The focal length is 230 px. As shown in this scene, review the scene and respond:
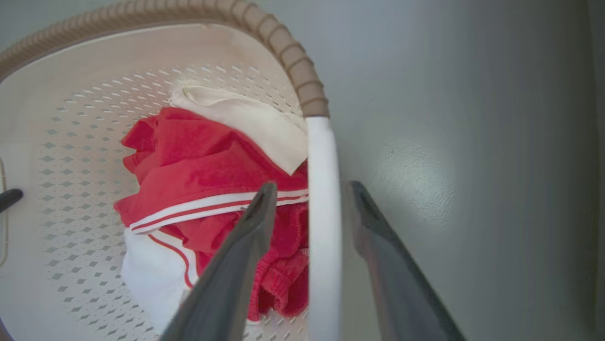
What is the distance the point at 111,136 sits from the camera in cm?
25.1

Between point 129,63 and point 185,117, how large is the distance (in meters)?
0.063

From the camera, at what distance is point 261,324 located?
173mm

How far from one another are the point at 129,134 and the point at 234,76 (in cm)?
15.8

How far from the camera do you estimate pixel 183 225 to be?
181 mm

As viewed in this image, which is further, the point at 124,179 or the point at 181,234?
the point at 124,179

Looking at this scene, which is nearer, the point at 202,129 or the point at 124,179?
the point at 202,129

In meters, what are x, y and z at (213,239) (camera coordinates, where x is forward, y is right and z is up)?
(0.170, -0.065, -0.051)

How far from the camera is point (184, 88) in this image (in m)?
0.205

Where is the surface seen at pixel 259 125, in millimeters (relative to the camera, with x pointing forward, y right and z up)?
(205, -38, 40)

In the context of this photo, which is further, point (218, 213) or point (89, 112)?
point (89, 112)

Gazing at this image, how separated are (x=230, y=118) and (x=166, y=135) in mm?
55

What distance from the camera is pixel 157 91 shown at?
224 mm

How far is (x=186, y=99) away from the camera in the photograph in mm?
203

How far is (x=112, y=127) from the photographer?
0.246 m

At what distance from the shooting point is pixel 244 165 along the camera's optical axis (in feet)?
0.642

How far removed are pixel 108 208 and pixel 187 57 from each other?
20.1 centimetres

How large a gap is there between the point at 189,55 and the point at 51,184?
195 millimetres

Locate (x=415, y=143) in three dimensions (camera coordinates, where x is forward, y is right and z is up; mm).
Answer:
(200, 98, 24)

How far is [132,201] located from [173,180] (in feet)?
0.227

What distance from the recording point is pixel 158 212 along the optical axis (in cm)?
18.6
